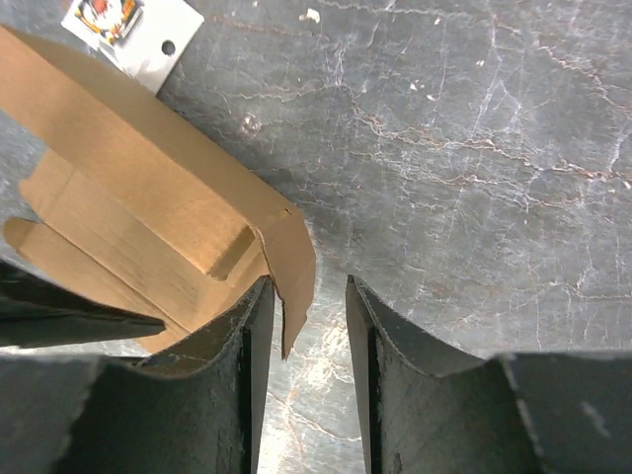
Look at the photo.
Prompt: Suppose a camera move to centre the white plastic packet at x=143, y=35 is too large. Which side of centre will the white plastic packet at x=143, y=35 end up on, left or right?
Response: right

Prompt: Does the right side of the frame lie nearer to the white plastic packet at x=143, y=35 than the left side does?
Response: no

